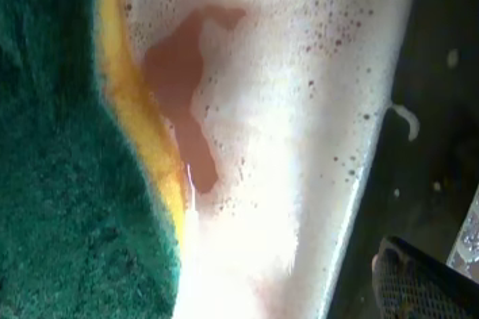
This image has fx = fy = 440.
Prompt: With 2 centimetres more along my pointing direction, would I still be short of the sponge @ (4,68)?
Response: no

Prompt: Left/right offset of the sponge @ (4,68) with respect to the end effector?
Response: 33 millimetres to the left

